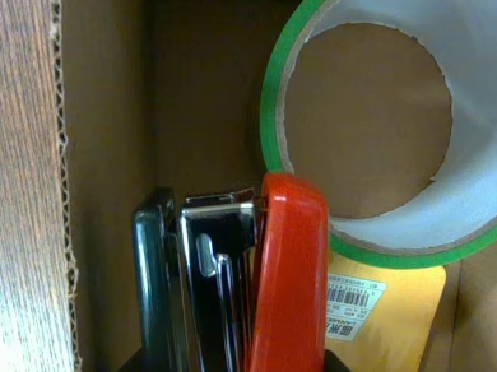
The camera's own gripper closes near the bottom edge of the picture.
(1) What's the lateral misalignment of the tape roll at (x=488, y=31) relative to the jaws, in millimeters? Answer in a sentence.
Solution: Lining my fingers up with the tape roll at (x=488, y=31) takes a sideways move of 77 millimeters right.
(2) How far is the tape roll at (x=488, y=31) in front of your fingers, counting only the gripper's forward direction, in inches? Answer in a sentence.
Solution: Measured along the approach axis, the fingertips are short of the tape roll at (x=488, y=31) by 2.6 inches.
